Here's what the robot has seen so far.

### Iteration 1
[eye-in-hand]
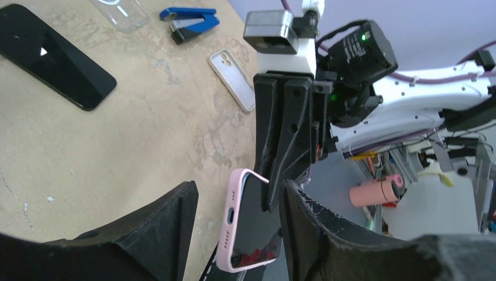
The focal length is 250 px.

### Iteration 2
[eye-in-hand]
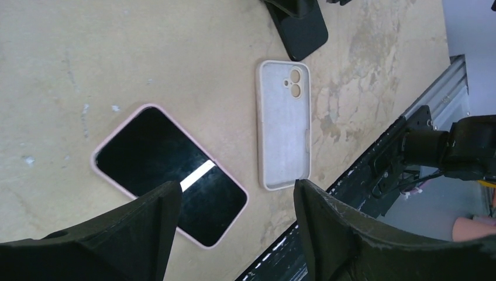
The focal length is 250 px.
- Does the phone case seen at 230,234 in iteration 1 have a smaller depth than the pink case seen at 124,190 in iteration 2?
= Yes.
